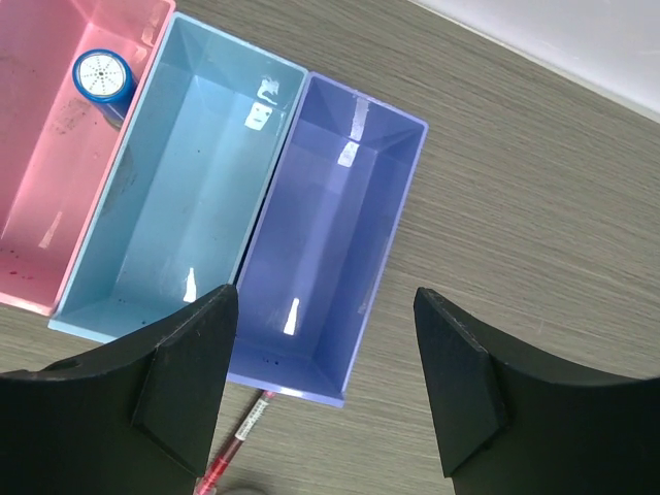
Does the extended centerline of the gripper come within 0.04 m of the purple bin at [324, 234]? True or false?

False

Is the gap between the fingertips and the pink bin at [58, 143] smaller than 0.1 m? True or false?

False

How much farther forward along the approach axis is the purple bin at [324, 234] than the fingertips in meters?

The forward distance from the fingertips along the gripper's axis to the purple bin at [324, 234] is 0.109 m.

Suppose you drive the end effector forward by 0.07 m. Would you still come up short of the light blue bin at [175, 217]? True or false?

True

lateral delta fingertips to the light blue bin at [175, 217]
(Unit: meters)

The off-center distance of the light blue bin at [175, 217] from the gripper centerline is 0.101 m to the left.

